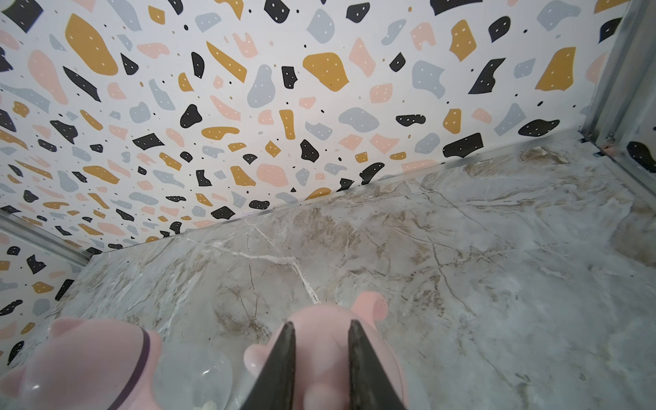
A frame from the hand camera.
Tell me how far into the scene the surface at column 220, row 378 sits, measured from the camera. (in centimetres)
29 cm
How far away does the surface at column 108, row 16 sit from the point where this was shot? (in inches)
11 in
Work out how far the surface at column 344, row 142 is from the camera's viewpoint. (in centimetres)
38 cm
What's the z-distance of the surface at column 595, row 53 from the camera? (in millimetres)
272 mm
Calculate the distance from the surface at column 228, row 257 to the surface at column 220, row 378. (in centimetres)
19 cm
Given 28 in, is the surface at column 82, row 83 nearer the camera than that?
yes
